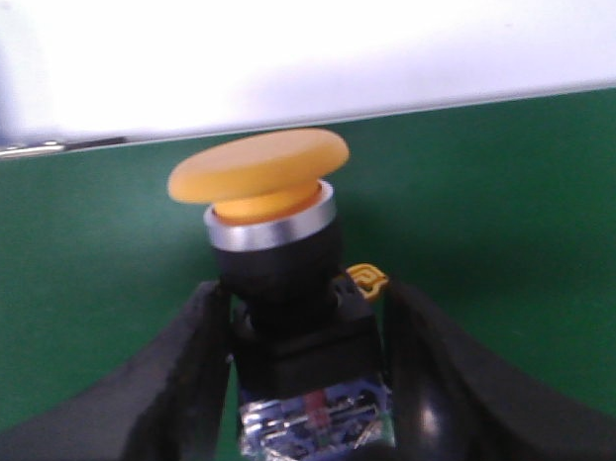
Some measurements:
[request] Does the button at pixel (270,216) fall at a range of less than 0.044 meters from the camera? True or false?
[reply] false
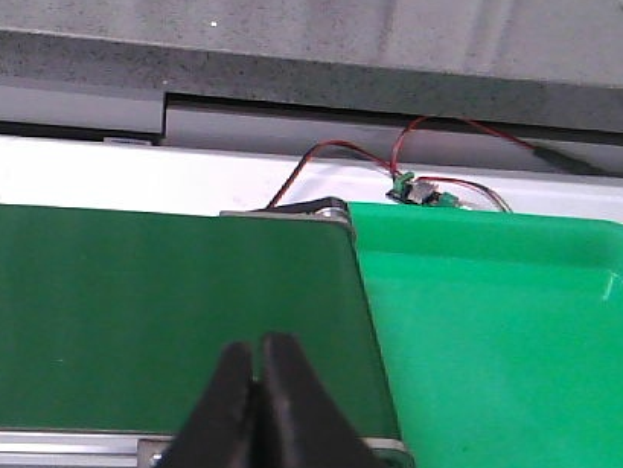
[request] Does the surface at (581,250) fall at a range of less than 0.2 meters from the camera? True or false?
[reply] false
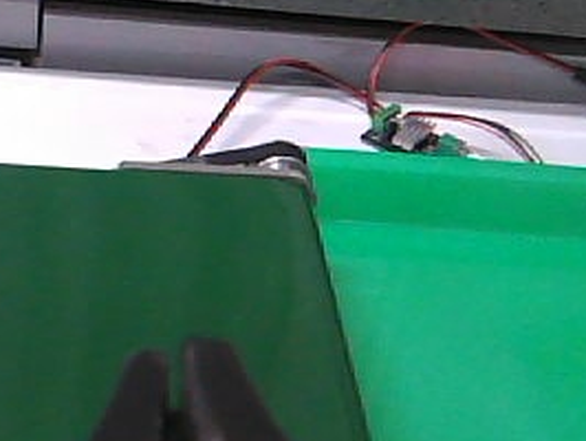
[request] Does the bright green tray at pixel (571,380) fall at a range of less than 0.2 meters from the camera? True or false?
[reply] false
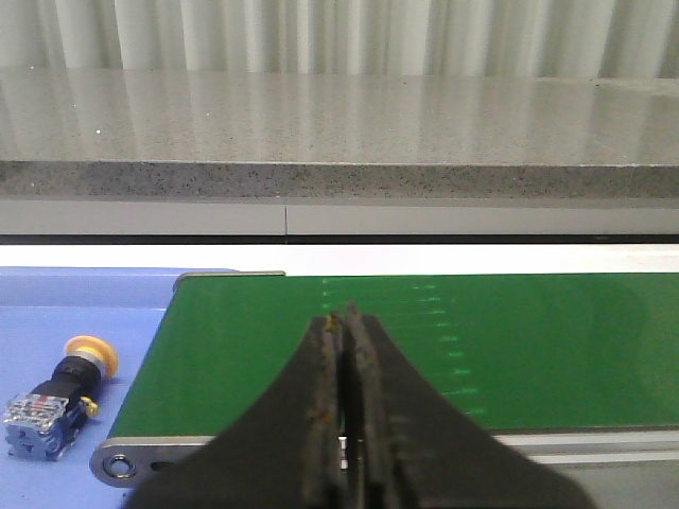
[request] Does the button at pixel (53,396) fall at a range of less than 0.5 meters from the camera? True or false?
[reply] true
